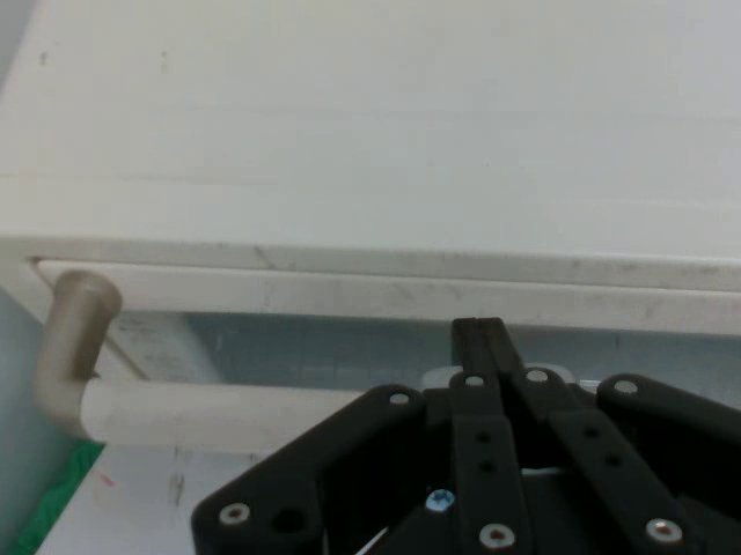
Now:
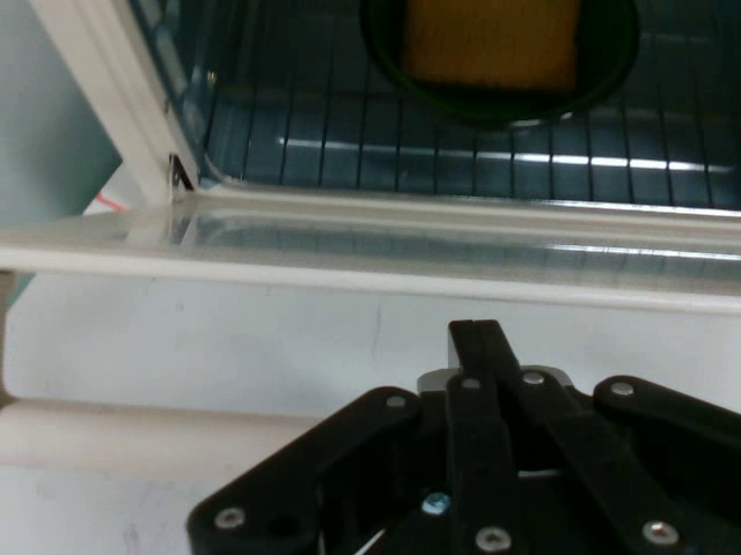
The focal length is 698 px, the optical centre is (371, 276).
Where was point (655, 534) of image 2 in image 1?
on the gripper
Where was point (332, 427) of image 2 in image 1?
on the gripper
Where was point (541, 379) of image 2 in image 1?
on the gripper
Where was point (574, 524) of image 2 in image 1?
on the gripper
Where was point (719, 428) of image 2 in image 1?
on the gripper
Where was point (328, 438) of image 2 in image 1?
on the gripper
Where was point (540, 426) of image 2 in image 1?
on the gripper
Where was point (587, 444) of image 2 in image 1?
on the gripper
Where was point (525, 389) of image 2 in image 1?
on the gripper
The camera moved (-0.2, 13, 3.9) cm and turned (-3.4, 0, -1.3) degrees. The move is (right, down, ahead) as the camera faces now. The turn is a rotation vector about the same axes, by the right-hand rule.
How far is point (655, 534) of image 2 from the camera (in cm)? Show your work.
Same point in image 1: it moves with the camera, so can't triangulate
Estimated depth ≈ 9.2 cm
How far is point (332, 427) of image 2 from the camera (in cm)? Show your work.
Same point in image 1: it moves with the camera, so can't triangulate
Estimated depth ≈ 13.1 cm
